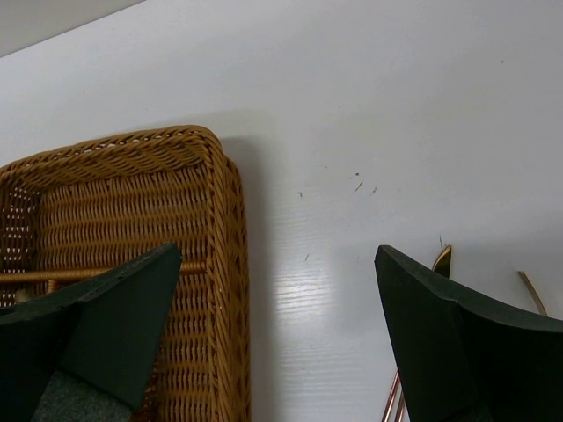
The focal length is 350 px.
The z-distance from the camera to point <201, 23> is forty-one centimetres.
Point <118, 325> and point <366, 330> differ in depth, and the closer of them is point <118, 325>.
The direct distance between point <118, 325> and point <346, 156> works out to twenty-six centimetres.
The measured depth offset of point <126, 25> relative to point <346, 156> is twelve centimetres.
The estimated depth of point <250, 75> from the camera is thirty-seven centimetres.
